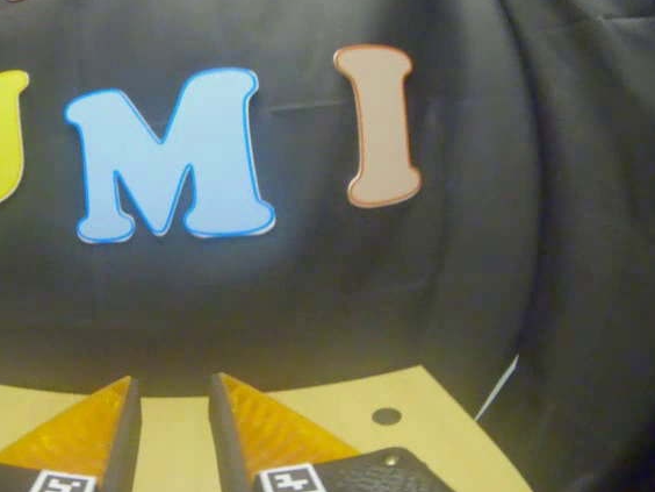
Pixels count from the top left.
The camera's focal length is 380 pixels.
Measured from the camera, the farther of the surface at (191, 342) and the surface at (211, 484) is the surface at (191, 342).
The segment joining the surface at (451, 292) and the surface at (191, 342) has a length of 0.551 m.
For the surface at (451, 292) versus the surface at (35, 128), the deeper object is the surface at (451, 292).
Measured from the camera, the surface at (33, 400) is 0.509 m away.
